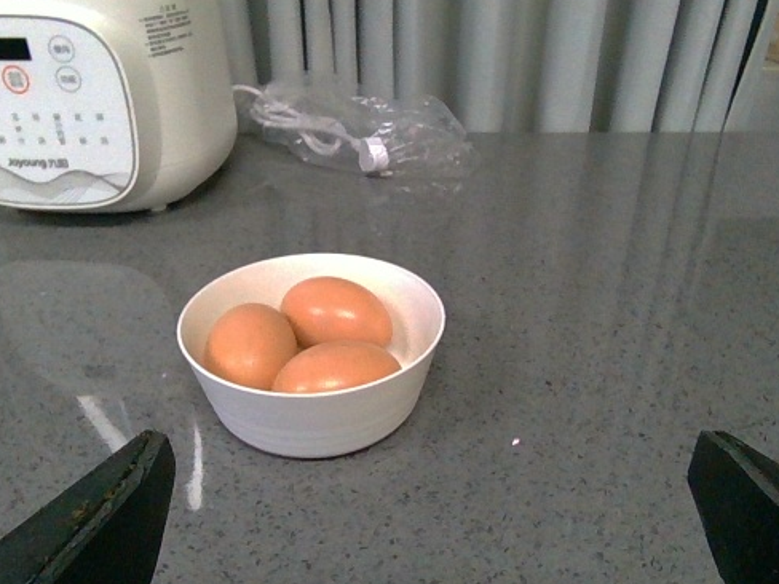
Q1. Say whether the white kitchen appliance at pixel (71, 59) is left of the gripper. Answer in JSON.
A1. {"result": true}

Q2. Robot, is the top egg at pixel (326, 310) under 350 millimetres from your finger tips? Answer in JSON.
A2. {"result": true}

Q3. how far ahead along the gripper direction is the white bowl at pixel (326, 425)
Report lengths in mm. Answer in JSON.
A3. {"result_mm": 117}

